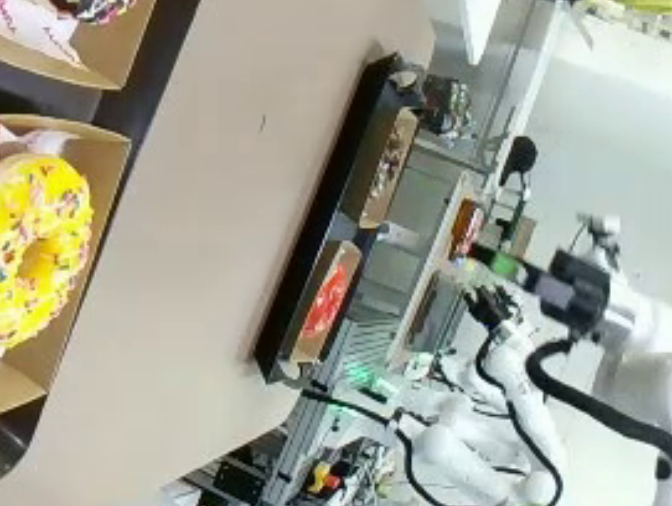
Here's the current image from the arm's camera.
How far off is pixel (209, 13) from whoever took this picture?
=> The depth is 0.55 meters.
How far off is pixel (603, 137) from whoever took this picture?
=> The depth is 4.93 meters.
How far off is pixel (402, 90) from whoever took this picture?
=> The depth is 1.07 meters.
How far off is pixel (269, 390) from whoever took this picture?
=> The depth is 1.07 meters.
How far off is pixel (574, 122) from whoever took this picture?
=> The depth is 4.94 meters.
How far off is pixel (464, 482) from whoever took this picture?
=> The depth is 2.95 meters.
